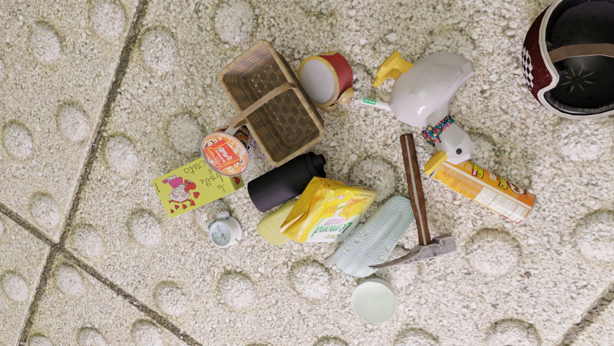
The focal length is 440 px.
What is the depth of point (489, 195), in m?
0.947
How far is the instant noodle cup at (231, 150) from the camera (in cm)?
109.4
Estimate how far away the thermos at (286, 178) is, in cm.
107.2
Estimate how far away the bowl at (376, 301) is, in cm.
112.5
